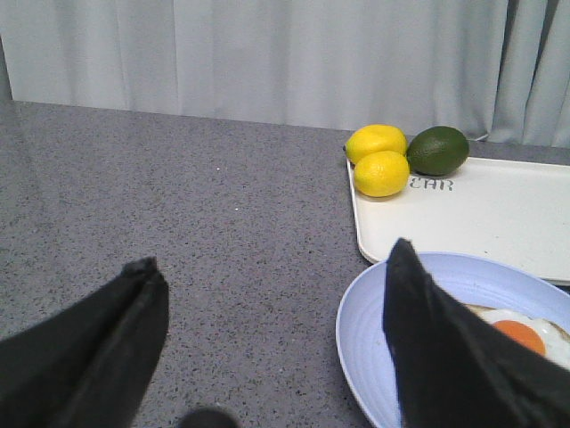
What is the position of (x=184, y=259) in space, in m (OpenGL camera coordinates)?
(-0.100, -0.064, -0.434)

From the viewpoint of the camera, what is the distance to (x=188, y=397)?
30.6 cm

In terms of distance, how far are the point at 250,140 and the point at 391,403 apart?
467mm

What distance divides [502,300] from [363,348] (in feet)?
0.484

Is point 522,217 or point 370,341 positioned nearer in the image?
point 370,341

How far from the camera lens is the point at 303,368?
0.332 m

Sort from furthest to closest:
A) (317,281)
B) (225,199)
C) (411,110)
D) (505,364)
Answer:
(411,110), (225,199), (317,281), (505,364)

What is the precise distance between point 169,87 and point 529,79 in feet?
1.890

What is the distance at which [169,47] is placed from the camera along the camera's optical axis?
0.700 m

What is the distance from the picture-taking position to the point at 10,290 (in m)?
0.383

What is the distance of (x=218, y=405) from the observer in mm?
302

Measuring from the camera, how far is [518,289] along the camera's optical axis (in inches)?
15.60

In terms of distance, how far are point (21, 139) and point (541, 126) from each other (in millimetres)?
810

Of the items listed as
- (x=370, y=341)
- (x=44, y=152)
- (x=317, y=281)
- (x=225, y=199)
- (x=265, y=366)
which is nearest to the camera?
(x=265, y=366)

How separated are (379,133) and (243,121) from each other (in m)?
0.264

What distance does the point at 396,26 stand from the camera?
0.670m

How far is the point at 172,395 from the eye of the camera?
12.06 inches

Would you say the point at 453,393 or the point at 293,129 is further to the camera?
the point at 293,129

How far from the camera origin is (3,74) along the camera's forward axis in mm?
746

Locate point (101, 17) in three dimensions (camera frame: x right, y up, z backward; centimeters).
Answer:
(-28.6, 27.4, -68.3)

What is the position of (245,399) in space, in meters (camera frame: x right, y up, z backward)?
(-0.028, -0.143, -0.307)

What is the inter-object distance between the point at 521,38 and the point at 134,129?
1.980 feet

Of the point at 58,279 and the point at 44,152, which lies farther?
the point at 44,152
